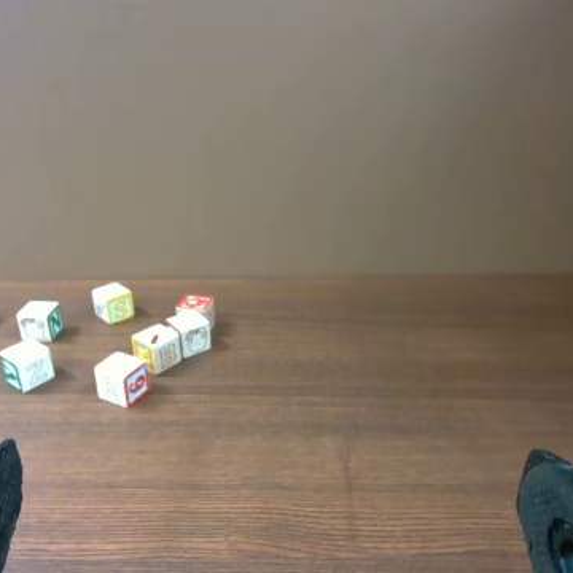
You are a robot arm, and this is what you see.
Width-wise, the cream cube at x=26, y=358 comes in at 4 cm.
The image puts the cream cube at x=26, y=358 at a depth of 43 cm.
